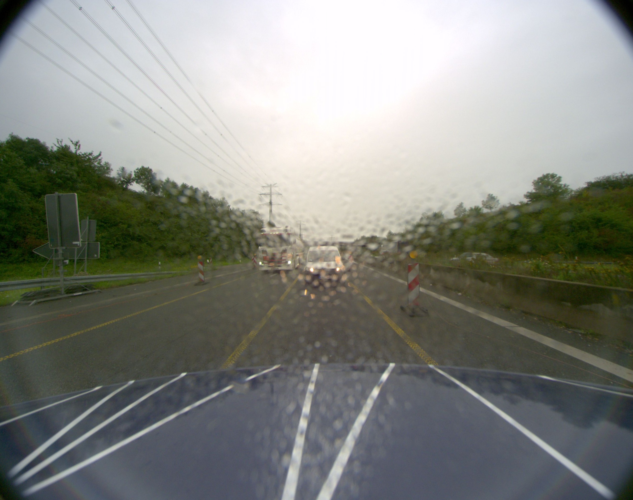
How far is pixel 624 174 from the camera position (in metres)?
53.7

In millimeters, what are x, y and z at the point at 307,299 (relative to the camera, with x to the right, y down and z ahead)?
(-352, 1633, 7713)

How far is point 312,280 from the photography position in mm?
9365

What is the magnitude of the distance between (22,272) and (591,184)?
4041 inches

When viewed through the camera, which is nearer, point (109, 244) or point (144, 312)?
point (144, 312)

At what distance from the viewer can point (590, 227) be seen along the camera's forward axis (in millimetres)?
36190

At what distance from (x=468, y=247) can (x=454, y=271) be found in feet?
172

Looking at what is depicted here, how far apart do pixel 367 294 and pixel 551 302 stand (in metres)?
4.81

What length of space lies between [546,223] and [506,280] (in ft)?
170

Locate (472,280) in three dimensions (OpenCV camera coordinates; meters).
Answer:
(4.88, 0.89, 7.03)

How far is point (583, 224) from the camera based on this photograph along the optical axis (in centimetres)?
3677

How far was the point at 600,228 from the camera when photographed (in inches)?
1406

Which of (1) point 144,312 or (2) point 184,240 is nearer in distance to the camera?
(1) point 144,312

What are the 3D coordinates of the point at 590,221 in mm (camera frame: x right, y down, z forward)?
(44900, -5121, 36653)

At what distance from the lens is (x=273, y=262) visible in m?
15.8

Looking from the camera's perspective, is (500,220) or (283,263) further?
(500,220)

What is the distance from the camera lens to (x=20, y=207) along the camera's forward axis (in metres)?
19.3

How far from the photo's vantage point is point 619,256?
32963 millimetres

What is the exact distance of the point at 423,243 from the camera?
70.6 metres

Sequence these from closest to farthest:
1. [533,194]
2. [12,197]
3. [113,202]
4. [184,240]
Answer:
[12,197]
[113,202]
[184,240]
[533,194]

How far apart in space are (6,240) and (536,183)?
286 ft

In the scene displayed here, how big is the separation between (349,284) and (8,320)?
11085 mm

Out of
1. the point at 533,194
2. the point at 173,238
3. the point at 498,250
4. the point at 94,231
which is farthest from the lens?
the point at 533,194
